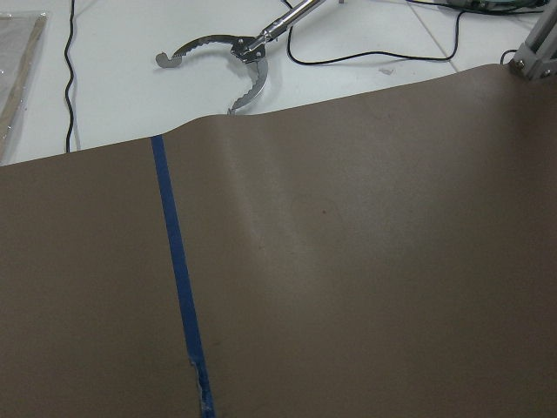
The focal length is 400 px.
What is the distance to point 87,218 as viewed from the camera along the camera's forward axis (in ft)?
1.067

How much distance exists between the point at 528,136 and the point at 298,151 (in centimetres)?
21.6

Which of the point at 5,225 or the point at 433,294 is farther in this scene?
the point at 5,225

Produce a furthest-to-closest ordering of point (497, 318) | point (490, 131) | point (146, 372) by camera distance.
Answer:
point (490, 131) > point (497, 318) > point (146, 372)

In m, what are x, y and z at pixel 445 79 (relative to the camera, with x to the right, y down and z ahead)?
(0.168, -0.133, 0.409)

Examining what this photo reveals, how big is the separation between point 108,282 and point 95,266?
1.7 cm

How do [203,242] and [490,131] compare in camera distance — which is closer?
[203,242]

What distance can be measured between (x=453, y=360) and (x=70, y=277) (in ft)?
0.919

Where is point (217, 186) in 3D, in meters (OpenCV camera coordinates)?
(-0.052, -0.021, 0.342)

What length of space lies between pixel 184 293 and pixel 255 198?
0.095 meters

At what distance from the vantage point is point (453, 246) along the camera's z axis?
0.319m

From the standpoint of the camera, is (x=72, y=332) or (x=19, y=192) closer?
(x=72, y=332)

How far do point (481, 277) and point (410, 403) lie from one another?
11.0 centimetres

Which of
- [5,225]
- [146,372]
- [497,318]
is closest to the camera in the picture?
[146,372]

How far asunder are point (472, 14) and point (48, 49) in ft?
2.095

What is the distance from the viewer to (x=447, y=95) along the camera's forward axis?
1.309 feet

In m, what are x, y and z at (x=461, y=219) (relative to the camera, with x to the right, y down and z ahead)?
(0.150, 0.006, 0.331)

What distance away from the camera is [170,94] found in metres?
0.535

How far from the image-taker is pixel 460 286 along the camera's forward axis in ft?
0.992

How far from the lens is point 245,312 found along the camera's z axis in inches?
11.43

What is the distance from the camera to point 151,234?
0.319 metres

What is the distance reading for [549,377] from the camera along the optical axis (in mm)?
272

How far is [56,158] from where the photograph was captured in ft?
1.158
